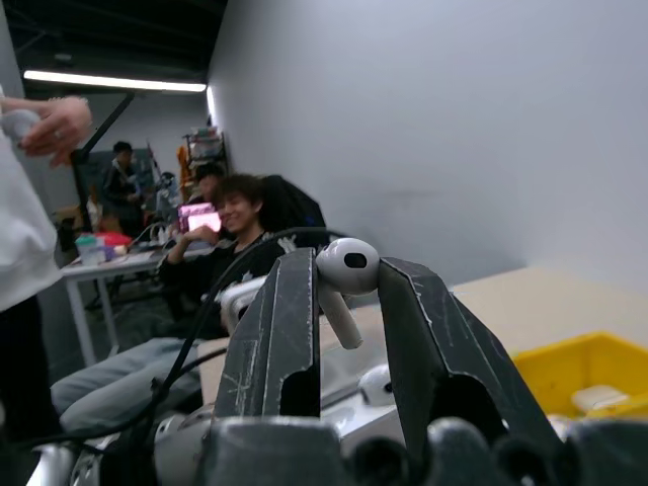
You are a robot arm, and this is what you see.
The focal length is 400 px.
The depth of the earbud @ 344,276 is 4 in.
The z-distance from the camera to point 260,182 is 51 in.
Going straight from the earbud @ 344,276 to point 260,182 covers 48 in.
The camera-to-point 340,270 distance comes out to 4 in.
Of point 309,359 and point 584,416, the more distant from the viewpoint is point 584,416.
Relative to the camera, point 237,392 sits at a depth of 2 in.
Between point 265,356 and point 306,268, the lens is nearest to point 265,356.
